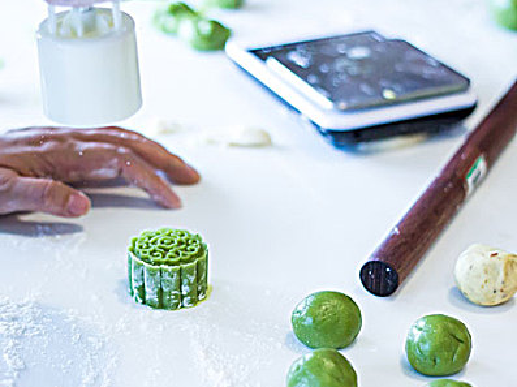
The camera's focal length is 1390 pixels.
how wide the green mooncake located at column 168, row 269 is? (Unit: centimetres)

5.1

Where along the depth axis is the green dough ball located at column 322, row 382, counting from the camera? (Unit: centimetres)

77.8

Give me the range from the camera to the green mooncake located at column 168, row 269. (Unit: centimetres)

84.6

